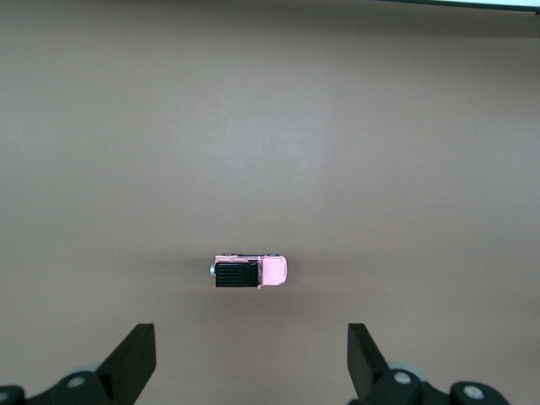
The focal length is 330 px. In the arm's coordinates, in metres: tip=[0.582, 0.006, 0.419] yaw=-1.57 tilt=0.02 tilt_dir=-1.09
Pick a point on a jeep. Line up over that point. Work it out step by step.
Jeep: pixel (250, 270)
Where the gripper would land: (262, 222)
Gap right in the image ≈ -0.022 m
Gap up in the image ≈ -0.074 m
Image right, in the arm's axes = (cos(yaw), sin(yaw)) = (cos(-1.57), sin(-1.57)) = (0.001, -1.000)
Image up, in the arm's axes = (-sin(yaw), cos(yaw)) = (1.000, 0.001)
Move = gap right × image right + gap up × image up = -0.022 × (0.001, -1.000) + (-0.074) × (1.000, 0.001) = (-0.074, 0.022) m
Target = tip + move = (0.582, 0.006) + (-0.074, 0.022) = (0.508, 0.028) m
Length of the move = √((-0.074)² + 0.022²) = 0.077 m
Lined up to begin with (within 0.02 m)? 0.077 ≥ 0.02, so no
